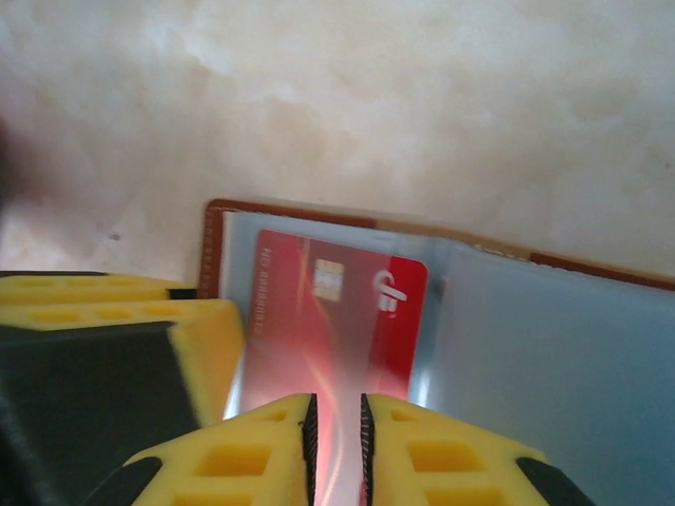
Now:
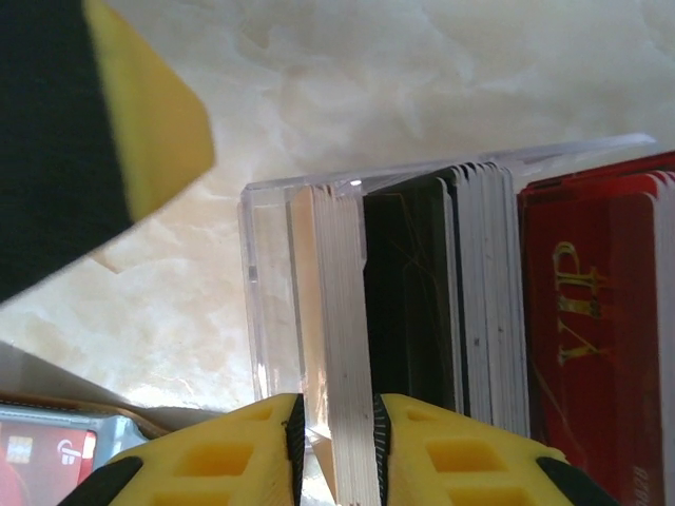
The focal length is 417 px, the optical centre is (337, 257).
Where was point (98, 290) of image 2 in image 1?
[370, 27]
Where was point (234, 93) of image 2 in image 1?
out of view
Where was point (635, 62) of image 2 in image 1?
out of view
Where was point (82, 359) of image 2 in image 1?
[353, 151]
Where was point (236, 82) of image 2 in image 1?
out of view
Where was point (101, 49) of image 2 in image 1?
moved
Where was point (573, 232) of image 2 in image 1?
moved
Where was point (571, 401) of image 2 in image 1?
moved
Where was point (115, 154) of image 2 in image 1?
moved
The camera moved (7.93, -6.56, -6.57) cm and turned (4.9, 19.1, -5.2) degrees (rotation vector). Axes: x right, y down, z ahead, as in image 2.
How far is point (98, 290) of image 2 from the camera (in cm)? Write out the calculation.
Match in image 1: (370, 27)
Lens distortion: small
Without the rotation = (370, 27) rotated by (-4.9, -19.1, 5.2) degrees = (249, 65)
Shift in y = 65 − 290 = -225 px
Pixels from centre = 65 − 257 = -192 px
Depth = (focal length × move down − pixels from centre × move ahead) ÷ shift = (417 × (-6.56) − (-192) × (-6.57)) ÷ (-225) = (-2735.52 − 1261.44) ÷ (-225) = -3996.96 ÷ (-225) = 17.8 cm
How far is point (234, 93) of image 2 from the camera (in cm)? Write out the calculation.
Match in image 1: out of view, so can't triangulate
Depth ≈ 16.4 cm
